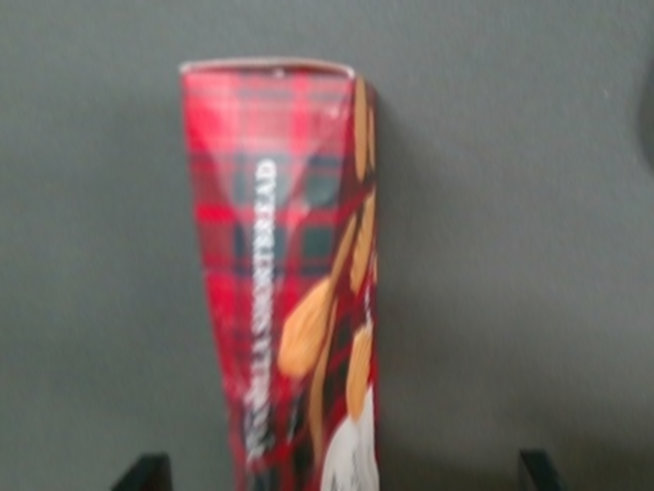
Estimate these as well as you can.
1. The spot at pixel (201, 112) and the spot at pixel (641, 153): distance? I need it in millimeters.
179
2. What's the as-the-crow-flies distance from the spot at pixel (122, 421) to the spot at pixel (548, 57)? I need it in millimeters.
238
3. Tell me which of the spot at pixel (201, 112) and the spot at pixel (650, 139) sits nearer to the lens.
spot at pixel (201, 112)
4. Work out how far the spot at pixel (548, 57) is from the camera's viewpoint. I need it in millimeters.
225
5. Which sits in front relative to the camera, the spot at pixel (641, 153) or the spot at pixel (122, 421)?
spot at pixel (641, 153)
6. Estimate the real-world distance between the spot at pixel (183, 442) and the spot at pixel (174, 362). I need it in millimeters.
39
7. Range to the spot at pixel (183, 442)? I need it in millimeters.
271
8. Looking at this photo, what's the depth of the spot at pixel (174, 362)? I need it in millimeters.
264
